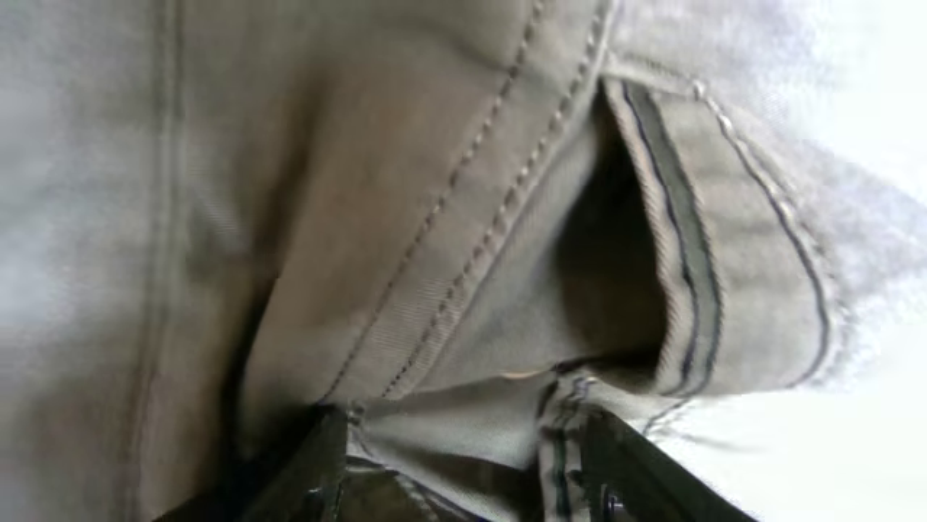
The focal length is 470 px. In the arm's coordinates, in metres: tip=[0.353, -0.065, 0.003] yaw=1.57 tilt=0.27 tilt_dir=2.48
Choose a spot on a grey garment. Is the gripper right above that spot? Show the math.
Grey garment: pixel (326, 180)
Where the gripper would land: (456, 415)
Error right in the image ≈ -0.024 m
Error up in the image ≈ 0.050 m
Image right, in the arm's axes = (cos(yaw), sin(yaw)) = (cos(1.57), sin(1.57)) = (0.001, 1.000)
Image up, in the arm's axes = (-sin(yaw), cos(yaw)) = (-1.000, 0.001)
Move = error right × image right + error up × image up = -0.024 × (0.001, 1.000) + 0.050 × (-1.000, 0.001) = (-0.050, -0.024) m
Goal = tip + move = (0.353, -0.065) + (-0.050, -0.024) = (0.303, -0.089) m
Length of the move = √((-0.050)² + (-0.024)²) = 0.055 m
Lined up (within 0.02 m)? 0.055 ≥ 0.02, so no
